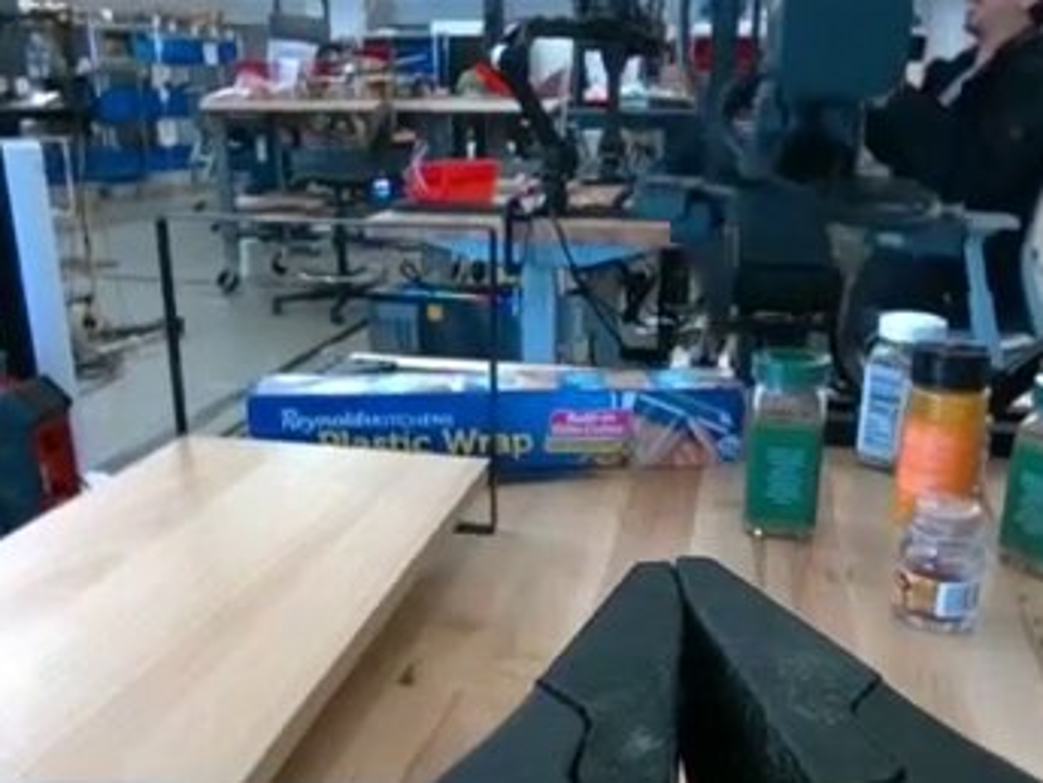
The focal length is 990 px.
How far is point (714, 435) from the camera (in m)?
0.693
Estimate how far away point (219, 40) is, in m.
4.237
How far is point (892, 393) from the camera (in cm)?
67.3
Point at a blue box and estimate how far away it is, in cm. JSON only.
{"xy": [589, 420], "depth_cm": 68.2}
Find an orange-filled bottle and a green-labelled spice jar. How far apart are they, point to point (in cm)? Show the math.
Orange-filled bottle: pixel (947, 411), depth ~ 57.5 cm
Green-labelled spice jar: pixel (792, 368), depth ~ 55.6 cm
Offset in the image plane ~ 9.8 cm
Depth offset = 57.5 - 55.6 = 1.9 cm
Distance = sqrt(offset in the image plane**2 + depth offset**2) = sqrt(9.8**2 + 1.9**2) = 10.0 cm
